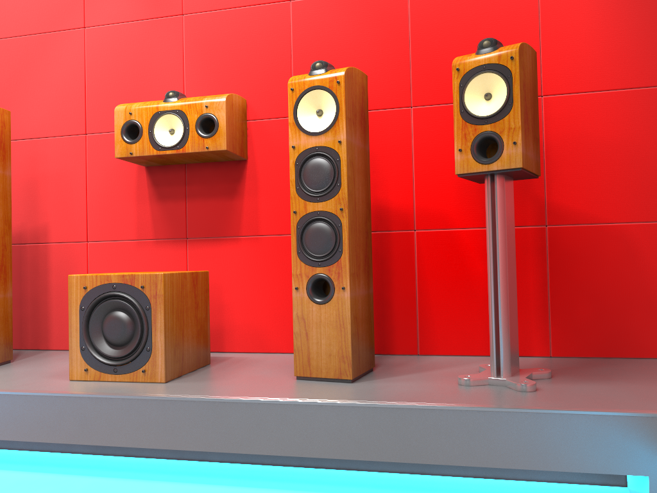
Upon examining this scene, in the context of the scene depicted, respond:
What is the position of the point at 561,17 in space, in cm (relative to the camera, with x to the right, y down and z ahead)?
(89, -88, 218)

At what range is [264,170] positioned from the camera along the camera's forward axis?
2.44 m

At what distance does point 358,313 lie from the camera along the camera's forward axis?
73.0 inches

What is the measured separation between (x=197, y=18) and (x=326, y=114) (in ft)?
3.47

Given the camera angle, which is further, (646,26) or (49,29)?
(49,29)

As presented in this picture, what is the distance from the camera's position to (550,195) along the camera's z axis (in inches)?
85.7

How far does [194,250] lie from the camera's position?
2.50m

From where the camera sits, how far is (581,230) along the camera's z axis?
2.15 m

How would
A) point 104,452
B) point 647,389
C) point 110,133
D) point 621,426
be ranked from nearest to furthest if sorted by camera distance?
point 621,426 < point 647,389 < point 104,452 < point 110,133

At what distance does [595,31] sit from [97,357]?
2.15 meters

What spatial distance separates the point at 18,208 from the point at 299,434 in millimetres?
1941

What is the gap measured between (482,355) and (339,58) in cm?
134

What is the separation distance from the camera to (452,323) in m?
2.25

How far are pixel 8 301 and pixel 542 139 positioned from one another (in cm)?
223

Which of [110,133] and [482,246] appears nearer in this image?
[482,246]

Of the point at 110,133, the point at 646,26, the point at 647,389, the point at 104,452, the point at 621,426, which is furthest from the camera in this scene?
the point at 110,133

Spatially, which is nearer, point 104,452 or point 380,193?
point 104,452

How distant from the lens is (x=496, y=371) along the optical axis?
172 centimetres

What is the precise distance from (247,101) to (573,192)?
4.52 ft

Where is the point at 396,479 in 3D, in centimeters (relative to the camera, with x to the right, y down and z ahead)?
(20, 67, 164)

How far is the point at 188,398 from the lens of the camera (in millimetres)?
1640

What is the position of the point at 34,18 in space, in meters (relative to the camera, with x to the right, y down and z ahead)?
(-1.40, -1.09, 2.72)

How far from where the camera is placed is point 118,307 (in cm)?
191
